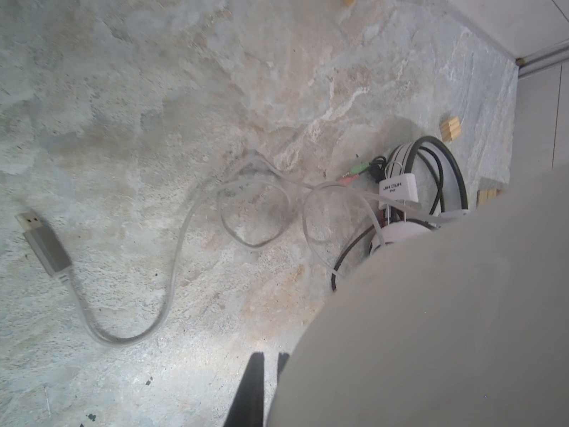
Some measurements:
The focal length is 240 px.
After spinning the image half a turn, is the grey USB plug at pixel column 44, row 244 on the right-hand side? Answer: yes
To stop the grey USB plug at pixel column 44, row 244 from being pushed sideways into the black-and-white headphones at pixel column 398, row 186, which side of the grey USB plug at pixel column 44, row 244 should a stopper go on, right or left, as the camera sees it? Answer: right
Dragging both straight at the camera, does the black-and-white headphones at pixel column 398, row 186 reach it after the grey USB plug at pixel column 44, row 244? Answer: yes
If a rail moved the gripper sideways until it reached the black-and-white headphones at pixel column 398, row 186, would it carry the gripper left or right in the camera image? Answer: right
